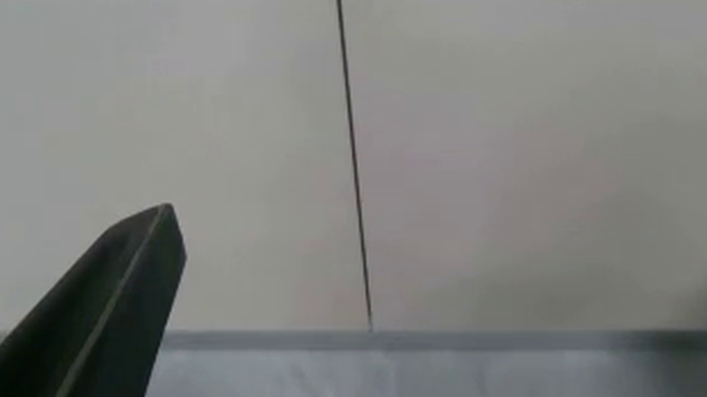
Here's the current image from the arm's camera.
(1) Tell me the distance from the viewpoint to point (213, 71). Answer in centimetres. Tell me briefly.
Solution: It's 52.8 cm away.
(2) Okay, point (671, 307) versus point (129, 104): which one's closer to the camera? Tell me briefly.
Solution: Point (129, 104) is the nearer one.
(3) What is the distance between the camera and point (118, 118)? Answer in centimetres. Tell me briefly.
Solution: Its depth is about 56.1 cm.
